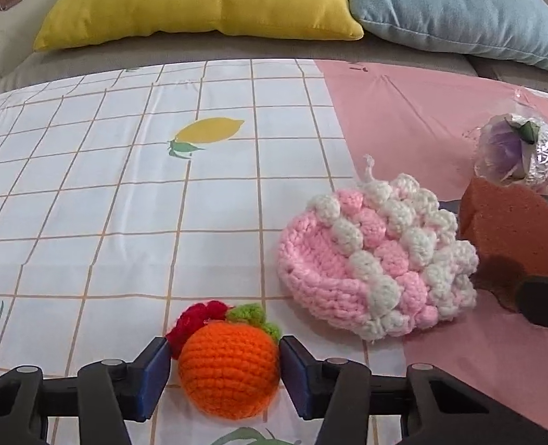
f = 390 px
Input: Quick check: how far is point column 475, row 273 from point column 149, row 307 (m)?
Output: 0.177 metres
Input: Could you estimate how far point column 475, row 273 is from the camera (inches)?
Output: 7.4 inches
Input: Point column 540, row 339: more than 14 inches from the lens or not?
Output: nope
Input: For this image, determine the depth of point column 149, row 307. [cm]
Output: 19.4 centimetres
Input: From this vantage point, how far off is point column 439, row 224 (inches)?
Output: 7.5 inches
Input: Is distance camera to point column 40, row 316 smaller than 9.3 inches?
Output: yep
